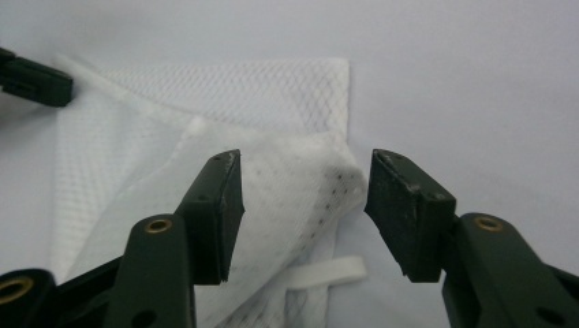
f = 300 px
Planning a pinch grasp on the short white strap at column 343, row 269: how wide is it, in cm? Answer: It's about 1.1 cm across.
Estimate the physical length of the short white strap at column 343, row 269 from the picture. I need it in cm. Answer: I make the short white strap at column 343, row 269 about 4.0 cm.
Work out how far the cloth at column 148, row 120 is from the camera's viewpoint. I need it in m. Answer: 0.227 m from the camera.
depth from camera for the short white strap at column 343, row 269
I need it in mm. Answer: The camera is 149 mm from the short white strap at column 343, row 269.
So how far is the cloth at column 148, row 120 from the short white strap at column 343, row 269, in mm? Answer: roughly 178 mm
